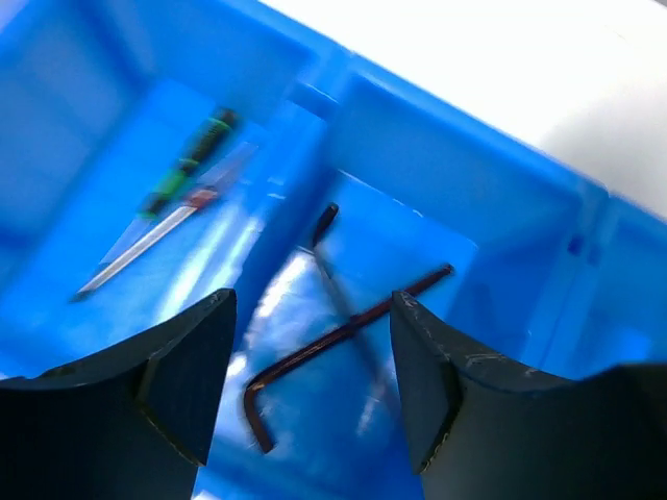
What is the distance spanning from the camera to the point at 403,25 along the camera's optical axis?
0.342 m

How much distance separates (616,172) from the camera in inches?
13.24

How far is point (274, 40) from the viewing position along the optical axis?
213 mm

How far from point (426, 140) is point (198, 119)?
0.569 feet

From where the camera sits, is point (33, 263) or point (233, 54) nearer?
point (233, 54)

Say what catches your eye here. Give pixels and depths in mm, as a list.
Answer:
- green-handled screwdriver (193, 158): 285 mm

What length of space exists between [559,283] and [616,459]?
0.180 m

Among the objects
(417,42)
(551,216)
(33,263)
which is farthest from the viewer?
(417,42)

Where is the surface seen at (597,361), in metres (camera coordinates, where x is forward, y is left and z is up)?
(0.301, -0.202, -0.080)

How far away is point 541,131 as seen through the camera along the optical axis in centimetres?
33.6

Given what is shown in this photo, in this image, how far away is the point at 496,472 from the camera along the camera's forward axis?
6.1 centimetres

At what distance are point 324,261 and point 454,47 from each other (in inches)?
8.54

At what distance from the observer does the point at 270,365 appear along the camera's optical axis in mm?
277

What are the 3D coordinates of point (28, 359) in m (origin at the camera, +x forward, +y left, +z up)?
(0.230, 0.169, -0.060)

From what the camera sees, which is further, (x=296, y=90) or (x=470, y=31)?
(x=470, y=31)

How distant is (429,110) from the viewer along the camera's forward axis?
206 millimetres

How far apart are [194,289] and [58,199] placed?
0.165 metres

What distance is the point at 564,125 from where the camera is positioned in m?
0.339
